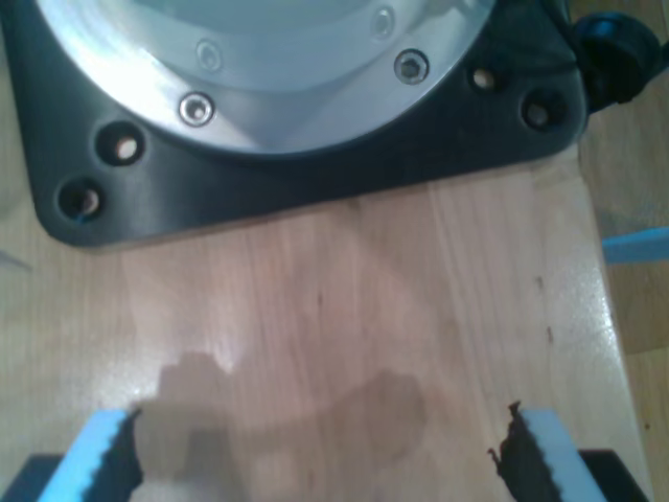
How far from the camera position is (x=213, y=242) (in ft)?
0.558

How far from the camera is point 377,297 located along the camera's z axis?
0.171m

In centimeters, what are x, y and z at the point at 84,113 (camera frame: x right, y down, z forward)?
(-6.5, -3.6, 16.5)

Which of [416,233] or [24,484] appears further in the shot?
[416,233]

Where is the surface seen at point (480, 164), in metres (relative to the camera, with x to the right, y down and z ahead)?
(0.038, -0.024, 0.168)

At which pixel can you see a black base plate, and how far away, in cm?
(315,178), 15.5 cm

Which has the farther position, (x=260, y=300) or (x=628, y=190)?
(x=628, y=190)

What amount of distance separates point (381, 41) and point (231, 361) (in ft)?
0.308

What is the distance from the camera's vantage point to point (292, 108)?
140 mm

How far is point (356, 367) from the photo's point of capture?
171 millimetres

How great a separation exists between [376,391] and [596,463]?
0.065m

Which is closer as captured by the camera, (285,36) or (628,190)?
(285,36)

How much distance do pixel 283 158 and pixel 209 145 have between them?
0.019 meters

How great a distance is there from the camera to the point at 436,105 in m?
0.157

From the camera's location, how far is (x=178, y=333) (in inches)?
6.67

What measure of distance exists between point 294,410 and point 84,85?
100 mm

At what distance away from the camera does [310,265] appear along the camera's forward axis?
171 millimetres

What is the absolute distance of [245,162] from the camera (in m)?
0.156
